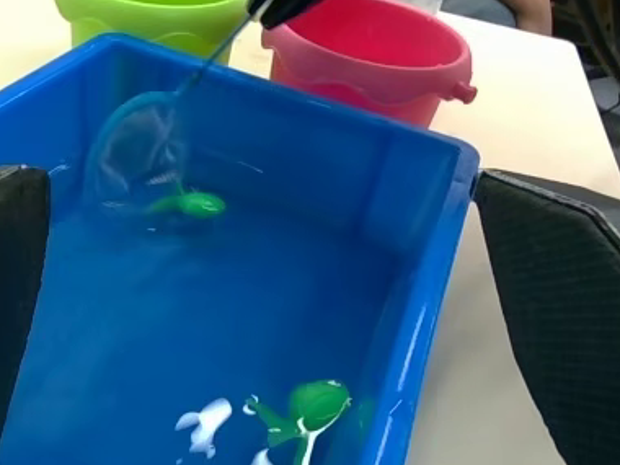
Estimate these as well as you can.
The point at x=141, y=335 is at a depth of 25 centimeters.
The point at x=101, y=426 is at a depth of 22 centimeters.
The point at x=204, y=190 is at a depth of 32 centimeters.
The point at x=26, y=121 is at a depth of 26 centimeters.
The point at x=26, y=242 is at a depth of 8 centimeters.
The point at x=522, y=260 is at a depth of 9 centimeters.
